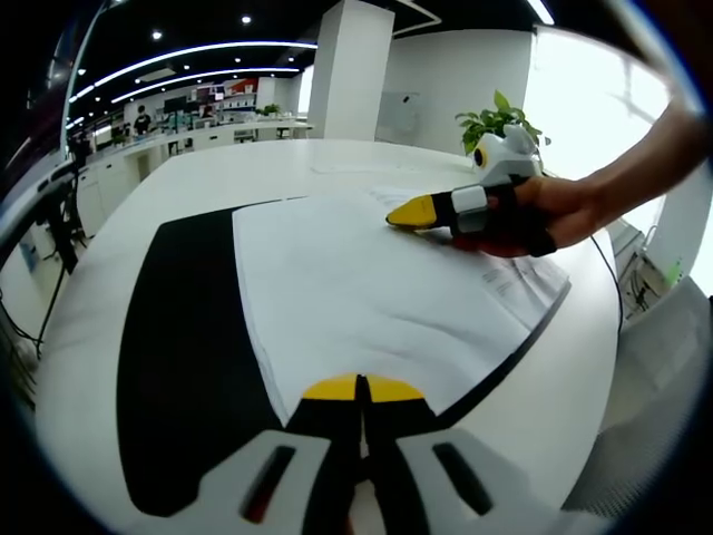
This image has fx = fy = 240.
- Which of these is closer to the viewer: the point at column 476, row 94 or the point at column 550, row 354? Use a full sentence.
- From the camera's viewpoint, the closer of the point at column 476, row 94 and the point at column 550, row 354 is the point at column 550, row 354.
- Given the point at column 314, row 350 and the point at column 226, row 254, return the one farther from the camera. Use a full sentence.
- Between the point at column 314, row 350 and the point at column 226, row 254, the one lying at greater depth is the point at column 226, row 254.
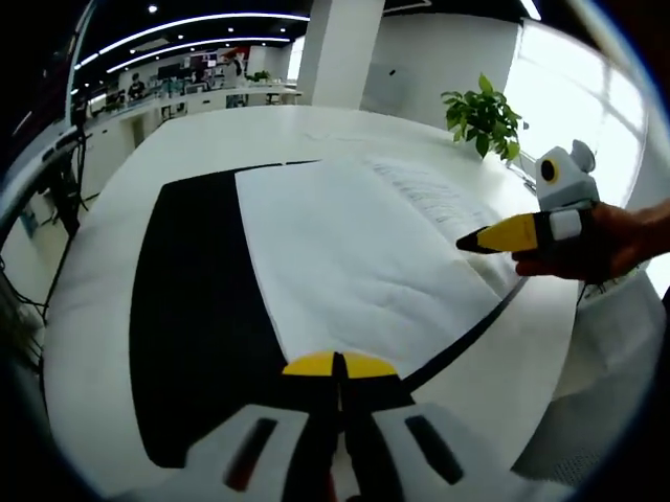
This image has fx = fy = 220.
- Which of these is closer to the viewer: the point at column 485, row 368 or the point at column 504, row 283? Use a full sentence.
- From the camera's viewpoint, the closer of the point at column 485, row 368 and the point at column 504, row 283 is the point at column 485, row 368.
